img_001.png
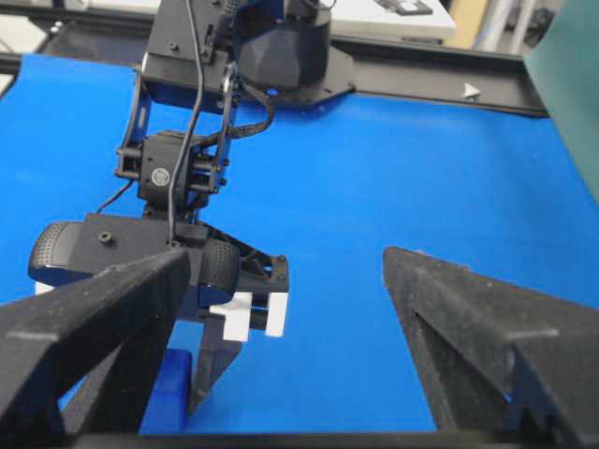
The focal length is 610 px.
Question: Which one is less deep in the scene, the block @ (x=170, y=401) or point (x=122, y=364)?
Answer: point (x=122, y=364)

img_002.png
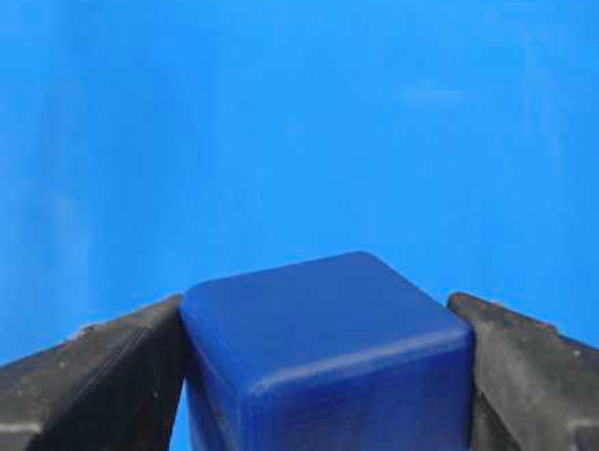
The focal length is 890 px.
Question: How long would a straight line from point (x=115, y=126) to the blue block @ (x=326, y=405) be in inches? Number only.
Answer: 13.4

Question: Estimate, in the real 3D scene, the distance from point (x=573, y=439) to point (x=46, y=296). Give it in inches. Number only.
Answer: 13.6

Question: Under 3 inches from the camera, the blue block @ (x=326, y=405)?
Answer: No

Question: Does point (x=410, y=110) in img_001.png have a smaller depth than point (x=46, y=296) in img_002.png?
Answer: No

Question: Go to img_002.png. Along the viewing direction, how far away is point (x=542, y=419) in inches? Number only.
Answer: 4.0

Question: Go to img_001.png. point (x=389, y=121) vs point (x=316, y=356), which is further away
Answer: point (x=389, y=121)

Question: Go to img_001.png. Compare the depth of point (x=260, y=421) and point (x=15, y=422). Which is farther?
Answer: point (x=260, y=421)

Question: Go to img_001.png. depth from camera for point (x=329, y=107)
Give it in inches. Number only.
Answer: 28.5

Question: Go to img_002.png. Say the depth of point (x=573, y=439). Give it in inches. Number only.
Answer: 3.6

